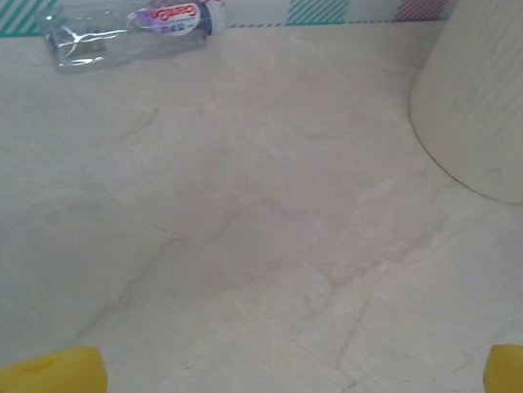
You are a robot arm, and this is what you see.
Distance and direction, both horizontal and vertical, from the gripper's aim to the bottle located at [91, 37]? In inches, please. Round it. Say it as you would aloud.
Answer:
Left by eight inches, then up by three inches.
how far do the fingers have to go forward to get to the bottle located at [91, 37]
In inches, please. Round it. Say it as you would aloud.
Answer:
Fourteen inches.
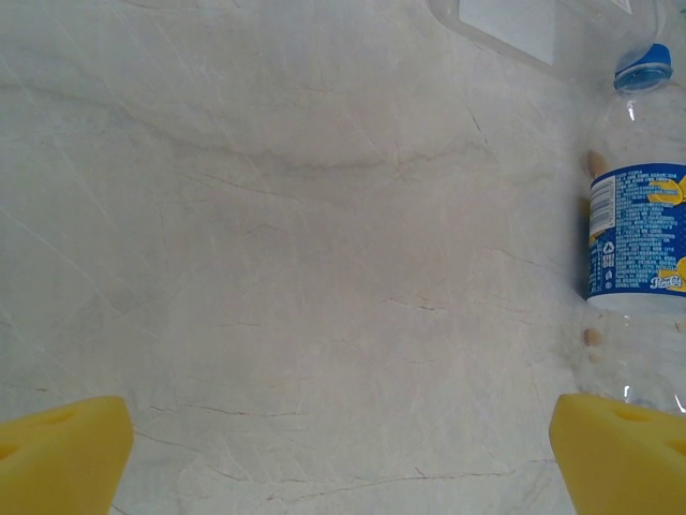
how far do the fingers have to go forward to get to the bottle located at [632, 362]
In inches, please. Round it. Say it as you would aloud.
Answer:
Six inches.
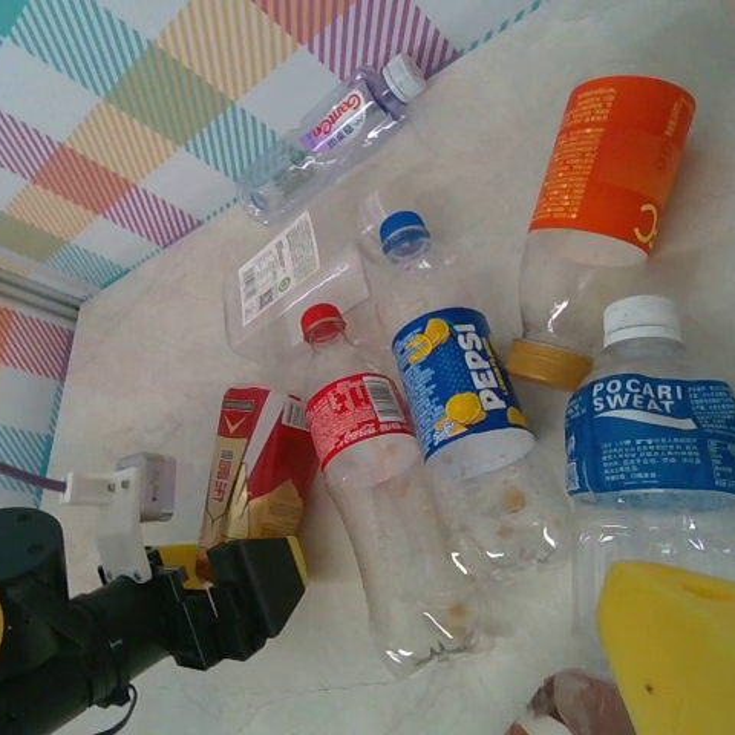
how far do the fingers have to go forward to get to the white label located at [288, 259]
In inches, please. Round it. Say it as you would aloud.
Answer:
Fifteen inches.
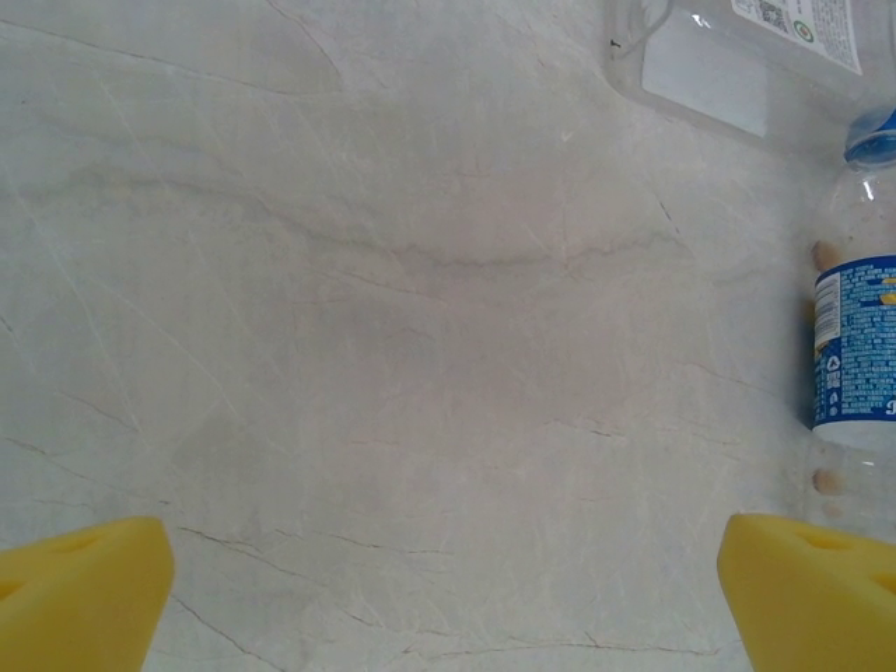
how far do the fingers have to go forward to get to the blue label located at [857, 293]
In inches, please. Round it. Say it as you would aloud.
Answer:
Seven inches.
